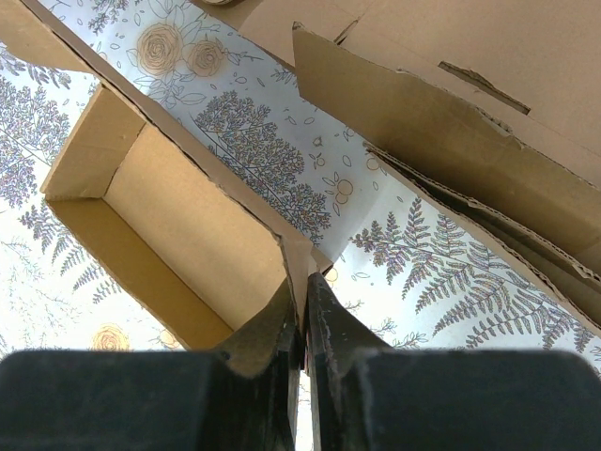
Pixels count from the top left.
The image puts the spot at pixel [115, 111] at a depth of 277 mm.
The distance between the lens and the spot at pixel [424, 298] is 264 mm.
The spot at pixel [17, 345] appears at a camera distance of 354 mm.
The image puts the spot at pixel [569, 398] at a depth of 30 mm.
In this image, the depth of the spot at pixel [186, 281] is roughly 309 mm.
